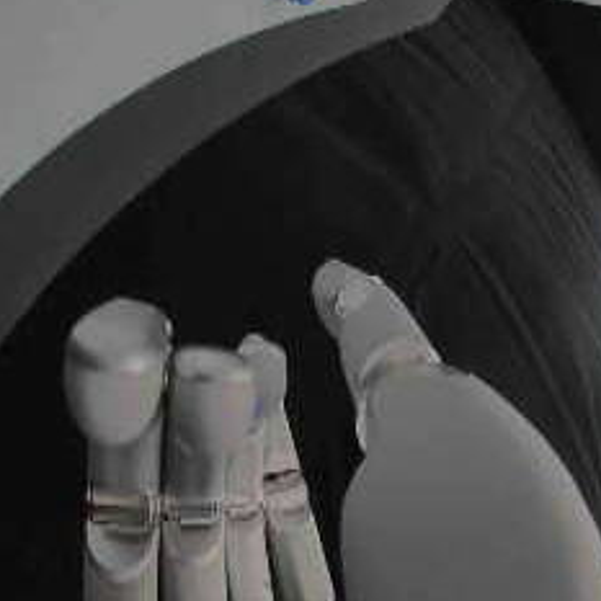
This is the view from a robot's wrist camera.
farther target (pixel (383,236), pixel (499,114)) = pixel (499,114)
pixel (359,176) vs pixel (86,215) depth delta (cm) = 64.2
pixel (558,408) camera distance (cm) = 104.6
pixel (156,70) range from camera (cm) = 20.4
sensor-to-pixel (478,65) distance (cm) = 143.5
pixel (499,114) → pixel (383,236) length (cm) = 101.7
